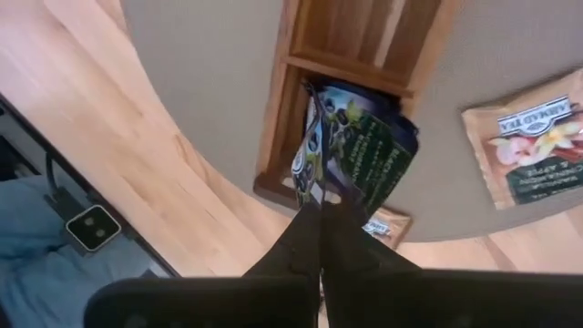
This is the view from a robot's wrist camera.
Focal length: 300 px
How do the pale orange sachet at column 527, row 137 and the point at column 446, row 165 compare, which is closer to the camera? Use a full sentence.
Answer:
The nearer to the camera, of the pale orange sachet at column 527, row 137 and the point at column 446, row 165, is the pale orange sachet at column 527, row 137.
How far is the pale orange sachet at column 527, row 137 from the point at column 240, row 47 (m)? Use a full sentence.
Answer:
The point at column 240, row 47 lies at a distance from the pale orange sachet at column 527, row 137 of about 0.198 meters.
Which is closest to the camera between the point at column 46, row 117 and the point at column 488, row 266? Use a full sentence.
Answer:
Depth-wise, of the point at column 46, row 117 and the point at column 488, row 266, the nearer is the point at column 488, row 266.
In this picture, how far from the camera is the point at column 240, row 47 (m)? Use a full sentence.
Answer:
In this image, the depth of the point at column 240, row 47 is roughly 0.218 meters.
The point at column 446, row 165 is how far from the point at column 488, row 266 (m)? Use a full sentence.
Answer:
The actual distance between the point at column 488, row 266 and the point at column 446, row 165 is close to 0.097 meters.
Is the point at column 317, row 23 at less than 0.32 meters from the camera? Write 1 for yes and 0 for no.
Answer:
1
